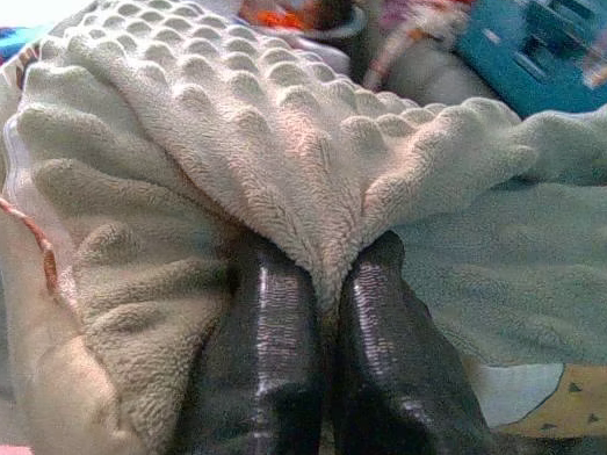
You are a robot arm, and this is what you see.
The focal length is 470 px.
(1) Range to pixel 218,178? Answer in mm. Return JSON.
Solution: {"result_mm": 90}
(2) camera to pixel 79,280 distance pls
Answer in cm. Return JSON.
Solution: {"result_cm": 8.0}
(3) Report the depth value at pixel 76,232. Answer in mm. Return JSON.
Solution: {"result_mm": 91}
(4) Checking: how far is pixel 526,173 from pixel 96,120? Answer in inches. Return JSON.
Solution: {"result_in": 4.3}
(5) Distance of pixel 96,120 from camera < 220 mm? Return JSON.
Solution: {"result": true}
